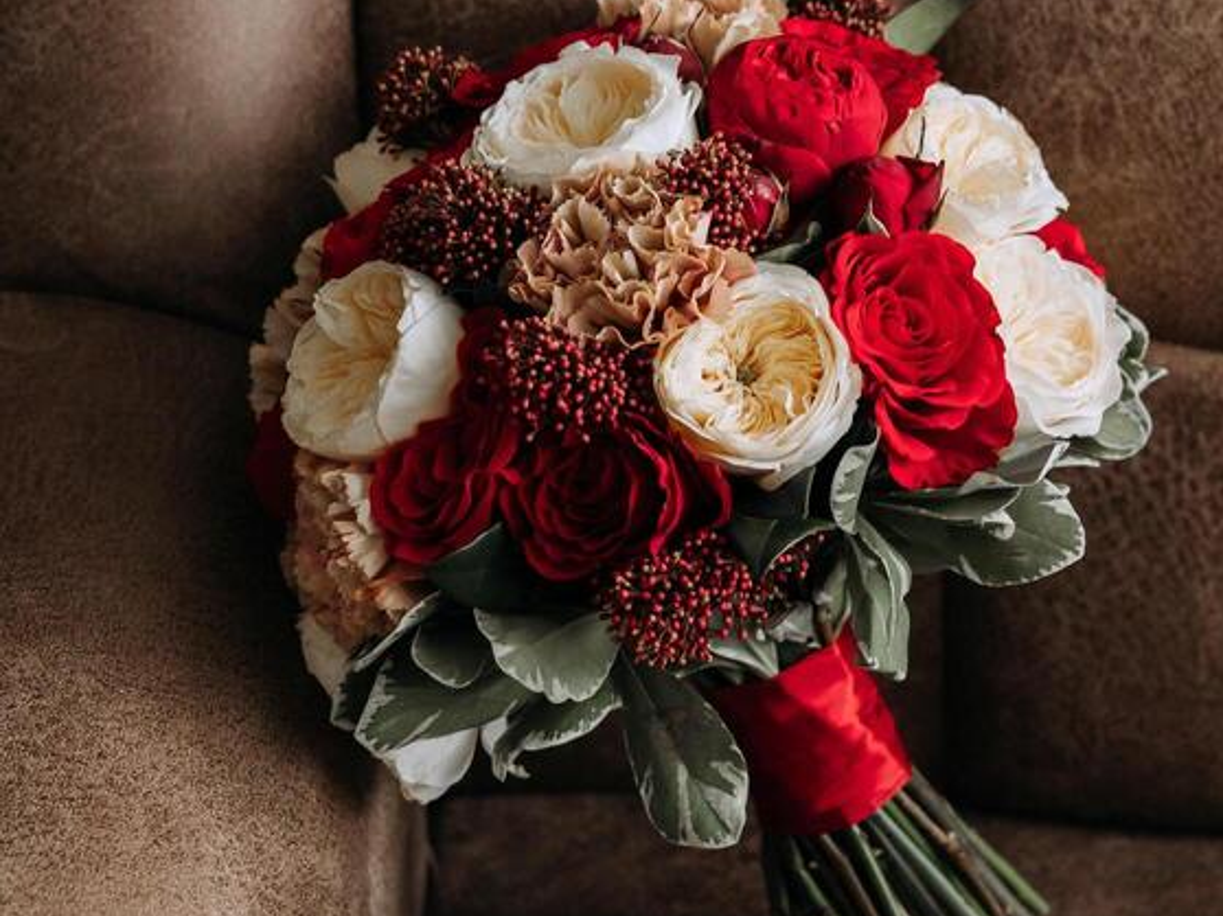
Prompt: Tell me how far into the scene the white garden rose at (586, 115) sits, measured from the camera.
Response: 82.9 cm

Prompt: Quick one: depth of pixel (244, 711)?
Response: 84.5 cm

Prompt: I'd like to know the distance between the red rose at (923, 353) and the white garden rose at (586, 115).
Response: 13.7 cm

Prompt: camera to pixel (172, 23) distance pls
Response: 95.3 cm

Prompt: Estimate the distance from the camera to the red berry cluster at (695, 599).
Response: 76.8 cm

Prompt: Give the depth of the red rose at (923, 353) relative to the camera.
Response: 77.9 cm

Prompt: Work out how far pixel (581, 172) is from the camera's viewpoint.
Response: 80.6 cm

